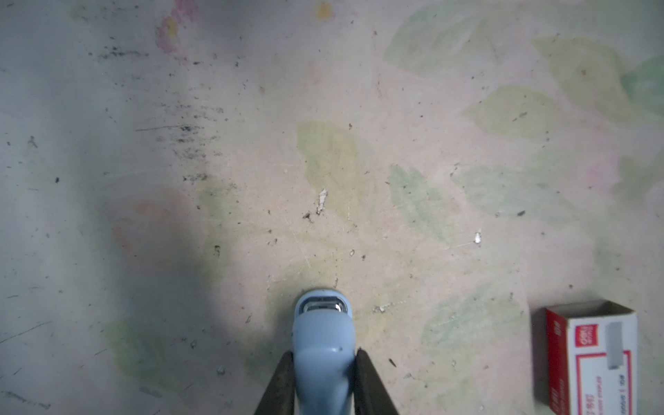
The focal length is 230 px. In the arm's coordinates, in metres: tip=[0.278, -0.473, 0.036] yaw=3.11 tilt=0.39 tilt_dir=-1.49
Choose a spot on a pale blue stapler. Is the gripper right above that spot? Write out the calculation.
Pale blue stapler: pixel (322, 334)
Going straight down, the gripper lands at: (320, 361)
Error right in the image ≈ 0.001 m
Error up in the image ≈ 0.013 m
Image right, in the arm's axes = (cos(yaw), sin(yaw)) = (cos(3.11), sin(3.11)) = (-1.000, 0.032)
Image up, in the arm's axes = (-sin(yaw), cos(yaw)) = (-0.032, -1.000)
Move = error right × image right + error up × image up = 0.001 × (-1.000, 0.032) + 0.013 × (-0.032, -1.000) = (-0.001, -0.013) m
New position = tip + move = (0.278, -0.473) + (-0.001, -0.013) = (0.277, -0.486) m
Length of the move = √((-0.001)² + (-0.013)²) = 0.013 m
Lined up (within 0.02 m)? 0.013 < 0.02, so yes
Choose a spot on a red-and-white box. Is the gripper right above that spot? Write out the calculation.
Red-and-white box: pixel (588, 377)
Going straight down, the gripper lands at: (320, 361)
Error right in the image ≈ 0.123 m
Error up in the image ≈ -0.015 m
Image right, in the arm's axes = (cos(yaw), sin(yaw)) = (cos(3.11), sin(3.11)) = (-1.000, 0.032)
Image up, in the arm's axes = (-sin(yaw), cos(yaw)) = (-0.032, -1.000)
Move = error right × image right + error up × image up = 0.123 × (-1.000, 0.032) + (-0.015) × (-0.032, -1.000) = (-0.123, 0.019) m
New position = tip + move = (0.278, -0.473) + (-0.123, 0.019) = (0.155, -0.454) m
Length of the move = √((-0.123)² + 0.019²) = 0.124 m
Lined up (within 0.02 m)? 0.124 ≥ 0.02, so no
